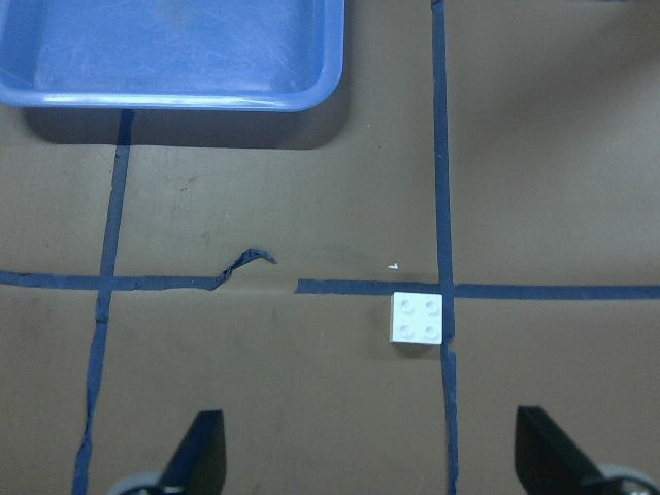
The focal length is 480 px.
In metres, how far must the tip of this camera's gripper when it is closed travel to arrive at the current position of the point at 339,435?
0.17

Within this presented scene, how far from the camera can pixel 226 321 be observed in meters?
0.33

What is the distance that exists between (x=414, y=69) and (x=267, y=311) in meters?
0.22

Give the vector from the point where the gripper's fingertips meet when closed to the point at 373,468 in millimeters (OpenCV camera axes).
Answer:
(13, 85, 148)

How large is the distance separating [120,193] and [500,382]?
0.30 m

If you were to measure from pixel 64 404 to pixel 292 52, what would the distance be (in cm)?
30.3

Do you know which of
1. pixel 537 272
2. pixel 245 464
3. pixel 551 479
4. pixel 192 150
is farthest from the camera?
pixel 192 150

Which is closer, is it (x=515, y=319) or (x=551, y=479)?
(x=551, y=479)

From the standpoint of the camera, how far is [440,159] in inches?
13.95

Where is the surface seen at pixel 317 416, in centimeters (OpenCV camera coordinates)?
(-1.3, 11.4, 31.5)

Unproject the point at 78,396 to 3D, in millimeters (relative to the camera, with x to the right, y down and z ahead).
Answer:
(-173, 102, 319)

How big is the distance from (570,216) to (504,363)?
0.386 feet

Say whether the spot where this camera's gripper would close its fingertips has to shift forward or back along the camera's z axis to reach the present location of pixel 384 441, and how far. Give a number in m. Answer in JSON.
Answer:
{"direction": "forward", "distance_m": 0.151}

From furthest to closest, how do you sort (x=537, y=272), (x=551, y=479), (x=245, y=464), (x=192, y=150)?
(x=192, y=150), (x=537, y=272), (x=245, y=464), (x=551, y=479)

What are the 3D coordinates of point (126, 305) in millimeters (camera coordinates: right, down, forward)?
(-147, 43, 333)

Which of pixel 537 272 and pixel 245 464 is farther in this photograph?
pixel 537 272

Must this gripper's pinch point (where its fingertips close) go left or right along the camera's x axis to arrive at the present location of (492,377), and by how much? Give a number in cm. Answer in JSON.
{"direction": "right", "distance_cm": 9.4}

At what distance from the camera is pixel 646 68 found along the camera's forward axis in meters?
0.37

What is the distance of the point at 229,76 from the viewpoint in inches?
14.54

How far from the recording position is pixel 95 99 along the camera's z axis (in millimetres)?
332

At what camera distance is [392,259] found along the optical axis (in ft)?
1.11

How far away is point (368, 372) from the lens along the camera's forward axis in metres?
0.32

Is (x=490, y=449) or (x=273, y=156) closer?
(x=490, y=449)

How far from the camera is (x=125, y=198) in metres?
0.35

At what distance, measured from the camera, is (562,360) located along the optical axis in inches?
12.67

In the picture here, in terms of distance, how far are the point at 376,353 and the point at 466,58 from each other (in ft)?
0.78

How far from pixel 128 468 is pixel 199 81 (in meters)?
0.28
